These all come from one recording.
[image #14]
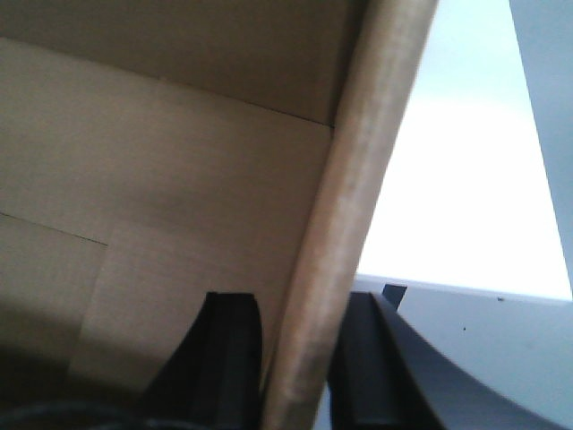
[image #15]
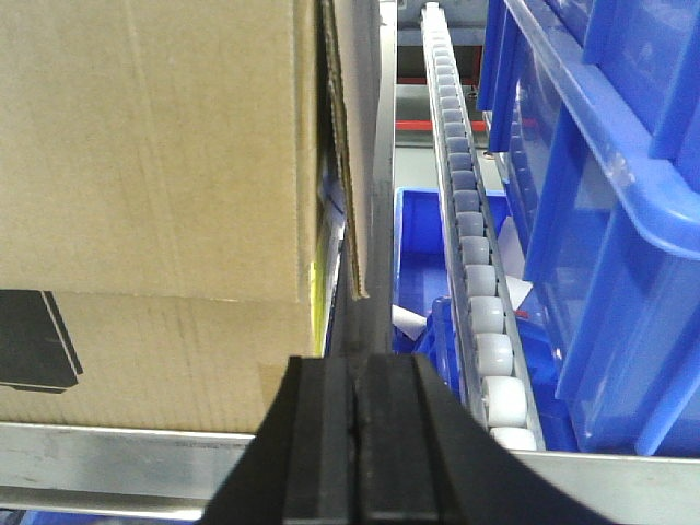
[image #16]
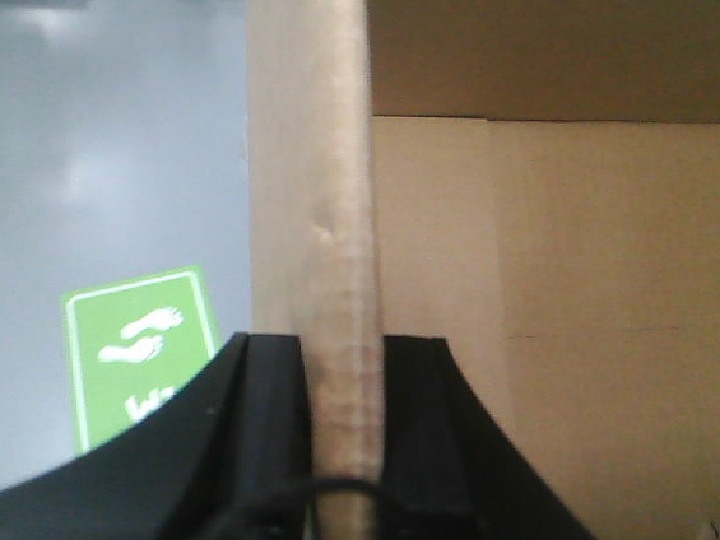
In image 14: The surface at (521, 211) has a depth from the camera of 0.457 m.
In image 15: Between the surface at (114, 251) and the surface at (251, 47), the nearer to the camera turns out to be the surface at (251, 47).
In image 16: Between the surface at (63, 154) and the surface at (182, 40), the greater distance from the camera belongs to the surface at (182, 40).
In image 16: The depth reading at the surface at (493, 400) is 0.341 m.
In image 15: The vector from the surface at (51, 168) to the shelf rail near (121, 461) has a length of 0.196 m.
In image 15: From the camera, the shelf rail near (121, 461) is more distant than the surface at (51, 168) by 0.124 m.
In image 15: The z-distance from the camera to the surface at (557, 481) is 0.293 m.
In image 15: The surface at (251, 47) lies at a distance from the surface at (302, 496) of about 0.129 m.
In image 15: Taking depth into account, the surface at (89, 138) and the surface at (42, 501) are 0.281 m apart.
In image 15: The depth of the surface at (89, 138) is 0.178 m.
